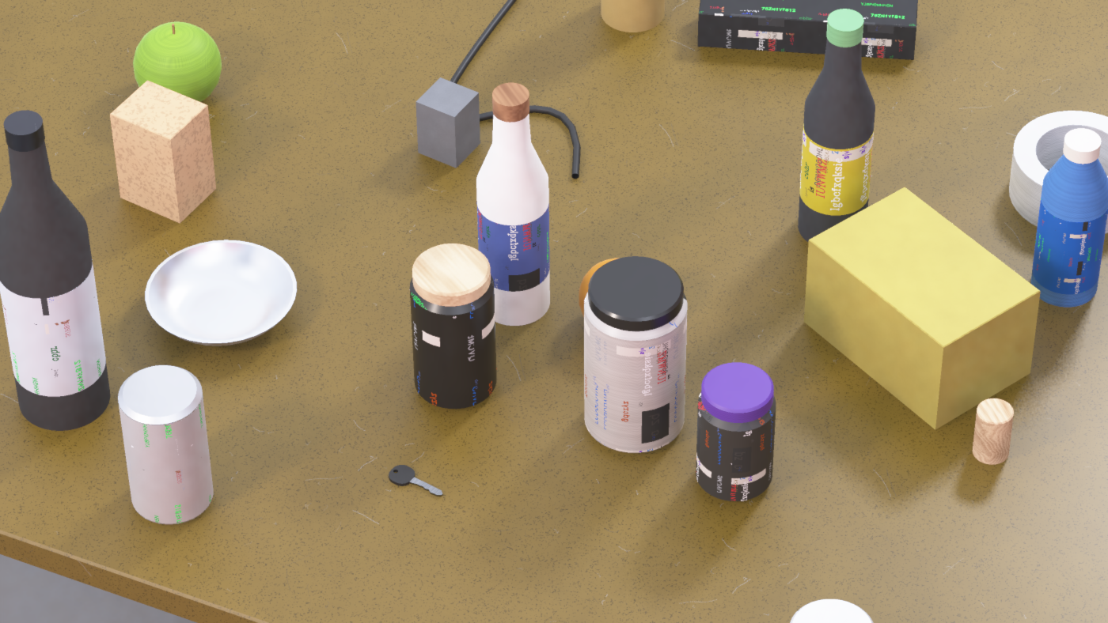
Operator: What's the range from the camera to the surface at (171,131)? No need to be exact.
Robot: 10ft
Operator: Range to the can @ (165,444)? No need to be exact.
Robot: 9ft
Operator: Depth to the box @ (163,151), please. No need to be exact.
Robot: 10ft
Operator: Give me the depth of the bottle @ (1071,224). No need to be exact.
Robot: 9ft
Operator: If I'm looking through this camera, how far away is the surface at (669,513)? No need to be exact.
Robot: 9ft
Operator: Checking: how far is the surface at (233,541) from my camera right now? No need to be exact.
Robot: 9ft
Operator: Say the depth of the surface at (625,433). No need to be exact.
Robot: 9ft
